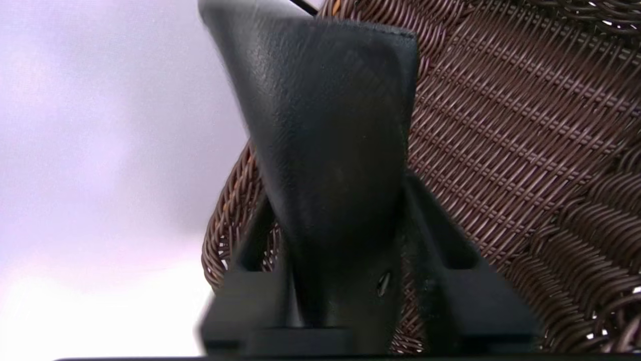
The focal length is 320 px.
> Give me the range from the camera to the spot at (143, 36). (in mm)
166mm, roughly.
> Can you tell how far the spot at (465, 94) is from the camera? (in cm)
Depth: 22.2cm.
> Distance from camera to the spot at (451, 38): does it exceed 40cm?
No
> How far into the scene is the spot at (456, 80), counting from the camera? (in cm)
Roughly 22.6cm from the viewpoint.
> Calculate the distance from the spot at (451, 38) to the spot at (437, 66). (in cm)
~2.1cm
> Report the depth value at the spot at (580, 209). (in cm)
It's about 17.7cm away.
